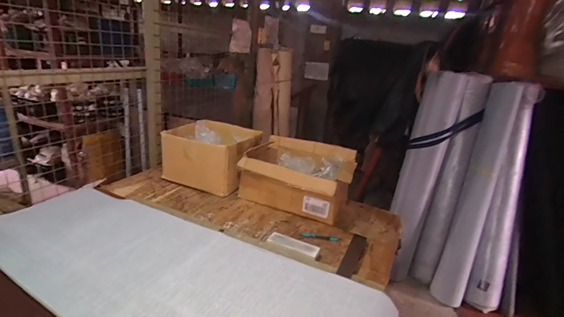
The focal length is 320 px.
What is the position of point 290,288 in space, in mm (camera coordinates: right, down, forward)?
(24, 359, 881)

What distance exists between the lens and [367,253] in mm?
1145

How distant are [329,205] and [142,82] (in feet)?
3.67

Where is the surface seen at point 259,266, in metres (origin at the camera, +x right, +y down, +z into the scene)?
(-0.069, 0.323, 0.957)

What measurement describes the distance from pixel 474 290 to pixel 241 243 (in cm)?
171.4

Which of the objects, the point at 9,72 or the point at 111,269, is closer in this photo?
the point at 111,269

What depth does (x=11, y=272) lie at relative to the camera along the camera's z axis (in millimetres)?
809

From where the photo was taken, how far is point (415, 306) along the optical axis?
2024 millimetres

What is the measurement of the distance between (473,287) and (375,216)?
1175 mm

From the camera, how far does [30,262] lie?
33.83 inches

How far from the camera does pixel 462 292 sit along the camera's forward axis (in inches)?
78.94

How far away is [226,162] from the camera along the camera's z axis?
1395mm

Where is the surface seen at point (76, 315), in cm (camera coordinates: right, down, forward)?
(-47.0, 35.9, 73.0)

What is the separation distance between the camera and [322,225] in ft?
4.22

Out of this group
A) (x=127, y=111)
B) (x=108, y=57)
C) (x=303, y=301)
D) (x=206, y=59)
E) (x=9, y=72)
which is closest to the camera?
(x=303, y=301)

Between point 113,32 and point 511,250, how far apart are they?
252.1 centimetres

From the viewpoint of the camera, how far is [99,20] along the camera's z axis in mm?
1361

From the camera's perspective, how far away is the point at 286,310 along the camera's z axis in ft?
2.65

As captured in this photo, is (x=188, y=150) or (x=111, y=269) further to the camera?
(x=188, y=150)

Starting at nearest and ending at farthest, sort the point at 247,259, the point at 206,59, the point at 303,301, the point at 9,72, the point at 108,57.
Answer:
the point at 303,301, the point at 247,259, the point at 9,72, the point at 108,57, the point at 206,59

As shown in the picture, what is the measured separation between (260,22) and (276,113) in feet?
2.58

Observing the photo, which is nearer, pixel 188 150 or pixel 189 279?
pixel 189 279

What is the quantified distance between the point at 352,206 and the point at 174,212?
2.557 feet
